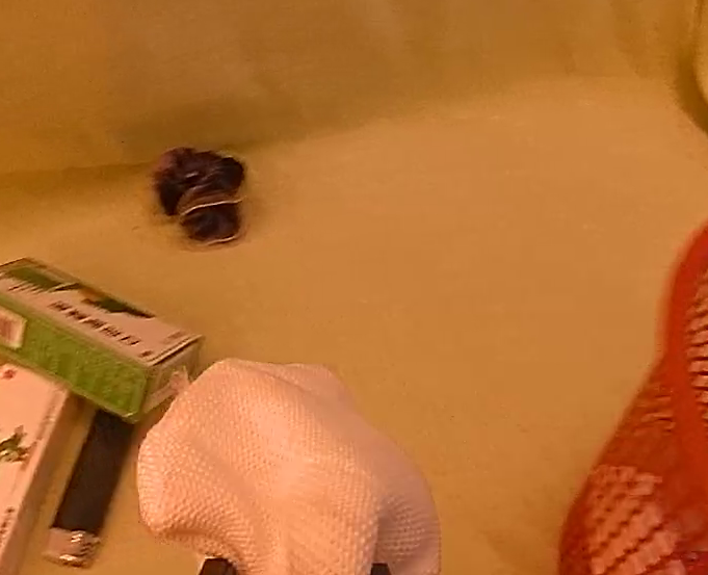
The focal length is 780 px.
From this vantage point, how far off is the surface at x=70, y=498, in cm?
33.4 centimeters
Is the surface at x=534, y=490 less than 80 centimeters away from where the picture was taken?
yep
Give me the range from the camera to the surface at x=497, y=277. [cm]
48.0 centimeters
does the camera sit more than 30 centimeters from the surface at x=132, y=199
yep
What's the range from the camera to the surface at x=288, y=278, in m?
0.448 meters
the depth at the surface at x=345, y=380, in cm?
41.1 centimeters
